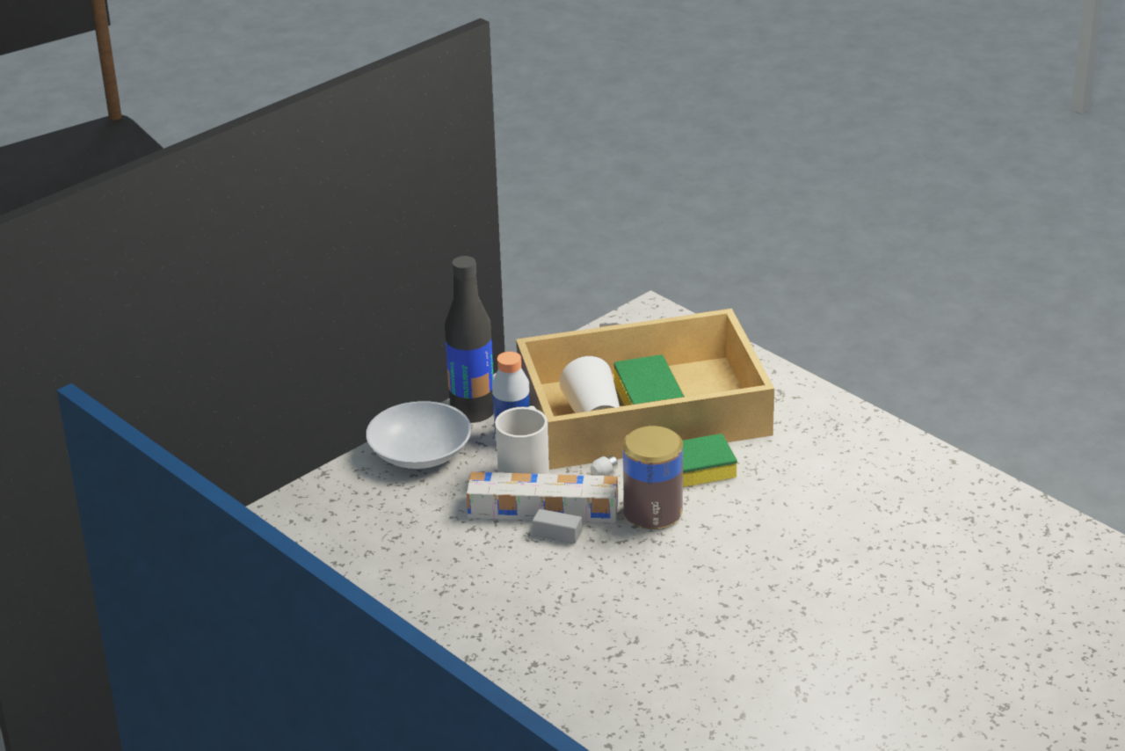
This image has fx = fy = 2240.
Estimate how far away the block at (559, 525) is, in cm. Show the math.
True span ≈ 6.1 cm
Edge pixels: (532, 521), (581, 530)
Span in pixels = √((581 - 532)² + (530 - 521)²) = 50 px
Depth = focal length · true span / span in pixels = 2240 · 6.1 / 50 = 273.3 cm
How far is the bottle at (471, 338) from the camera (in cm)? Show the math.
True span ≈ 5.8 cm
Edge pixels: (446, 340), (491, 338)
Span in pixels = √((491 - 446)² + (340 - 338)²) = 45 px
Depth = focal length · true span / span in pixels = 2240 · 5.8 / 45 = 288.7 cm
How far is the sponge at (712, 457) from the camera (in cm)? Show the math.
True span ≈ 6.6 cm
Edge pixels: (683, 463), (733, 454)
Span in pixels = √((733 - 683)² + (463 - 454)²) = 51 px
Depth = focal length · true span / span in pixels = 2240 · 6.6 / 51 = 289.9 cm
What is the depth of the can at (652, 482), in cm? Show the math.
True span ≈ 12.6 cm
Edge pixels: (652, 426), (652, 528)
Span in pixels = 528 - 426 = 102 px
Depth = focal length · true span / span in pixels = 2240 · 12.6 / 102 = 276.7 cm
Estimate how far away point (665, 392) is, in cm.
295.6
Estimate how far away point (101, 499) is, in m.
2.595
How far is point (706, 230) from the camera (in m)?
5.212
